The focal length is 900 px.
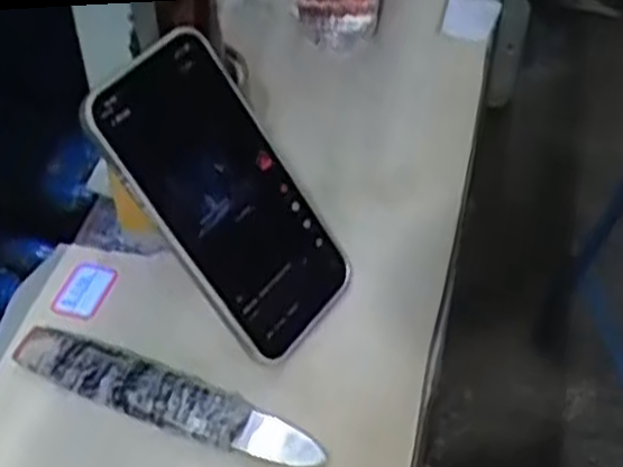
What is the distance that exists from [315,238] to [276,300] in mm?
42

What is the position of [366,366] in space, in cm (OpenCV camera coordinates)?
(2.8, 6.8, 46.0)

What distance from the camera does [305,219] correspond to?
18.75 inches

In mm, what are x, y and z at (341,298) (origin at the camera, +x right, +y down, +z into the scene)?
(17, 35, 489)

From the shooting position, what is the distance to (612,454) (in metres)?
1.198

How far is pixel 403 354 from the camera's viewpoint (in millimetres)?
464

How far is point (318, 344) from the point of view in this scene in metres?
0.472

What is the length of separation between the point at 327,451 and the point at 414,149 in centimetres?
23.6

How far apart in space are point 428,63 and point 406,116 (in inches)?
2.58

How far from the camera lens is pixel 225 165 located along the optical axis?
1.472ft

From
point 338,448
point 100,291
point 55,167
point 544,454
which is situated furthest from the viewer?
point 544,454

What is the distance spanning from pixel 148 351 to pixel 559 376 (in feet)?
2.902

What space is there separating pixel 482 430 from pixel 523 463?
69mm

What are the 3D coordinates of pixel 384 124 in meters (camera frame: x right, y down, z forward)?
(0.049, -0.073, 0.600)

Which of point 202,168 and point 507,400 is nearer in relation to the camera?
point 202,168

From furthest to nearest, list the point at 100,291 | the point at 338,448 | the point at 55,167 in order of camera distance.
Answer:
the point at 55,167 > the point at 100,291 > the point at 338,448

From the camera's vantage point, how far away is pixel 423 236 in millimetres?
512

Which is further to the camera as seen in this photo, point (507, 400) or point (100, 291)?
point (507, 400)

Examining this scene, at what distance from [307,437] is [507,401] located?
2.769 feet

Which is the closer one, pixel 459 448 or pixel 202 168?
pixel 202 168

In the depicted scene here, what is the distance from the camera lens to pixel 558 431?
3.955 feet

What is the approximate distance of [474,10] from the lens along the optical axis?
2.243 ft

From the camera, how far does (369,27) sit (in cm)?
66.2
